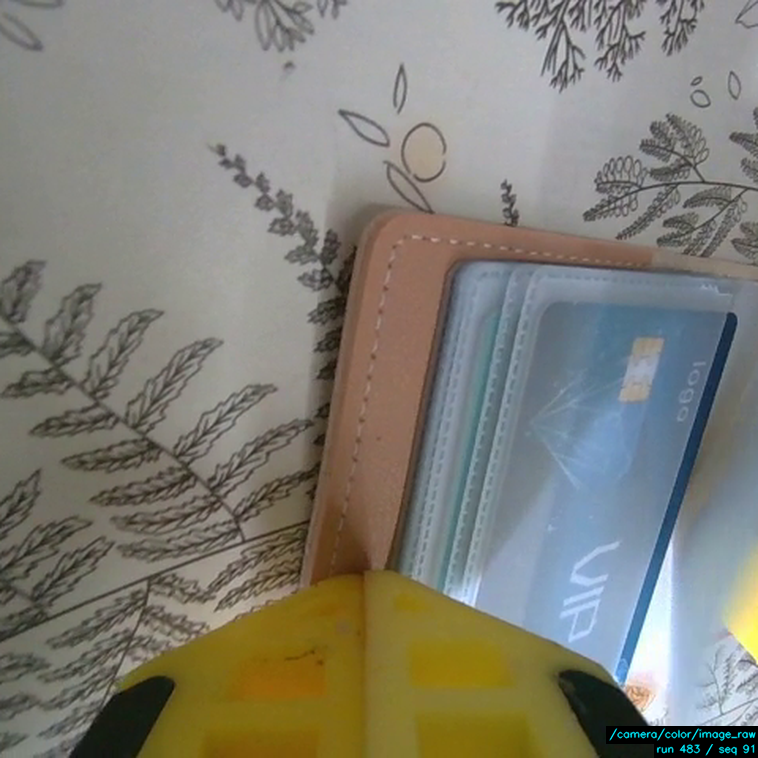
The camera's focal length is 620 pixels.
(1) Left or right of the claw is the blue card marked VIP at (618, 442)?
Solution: right
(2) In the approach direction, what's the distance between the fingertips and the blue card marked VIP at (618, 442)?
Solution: 29 mm
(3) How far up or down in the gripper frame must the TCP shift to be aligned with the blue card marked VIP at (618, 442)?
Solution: 11 mm up
